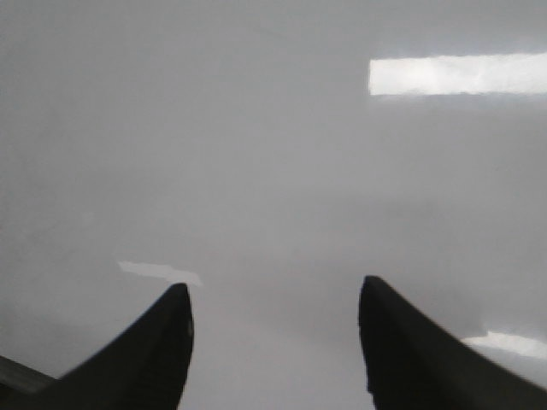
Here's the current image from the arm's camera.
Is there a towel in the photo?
No, there is no towel in view.
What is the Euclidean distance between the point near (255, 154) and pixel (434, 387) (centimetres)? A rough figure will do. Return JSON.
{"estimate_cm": 26}
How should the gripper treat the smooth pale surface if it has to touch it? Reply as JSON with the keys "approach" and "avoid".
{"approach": "move in slowly and make light contact", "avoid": "pressing hard or dragging the fingertips, which could scratch it"}
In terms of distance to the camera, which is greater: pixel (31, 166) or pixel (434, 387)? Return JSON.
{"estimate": "pixel (31, 166)"}
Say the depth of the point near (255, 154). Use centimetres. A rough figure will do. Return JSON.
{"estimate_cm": 32}
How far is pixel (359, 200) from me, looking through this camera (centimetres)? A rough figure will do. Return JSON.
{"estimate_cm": 29}
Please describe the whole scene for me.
A plain, pale grey surface fills nearly all of the view, with a few bright patches that look like reflected light. Two dark, blurry gripper fingers reach in from the bottom edge. A darker area shows in the bottom left corner.
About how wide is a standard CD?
A standard CD is about 12 centimetres across.
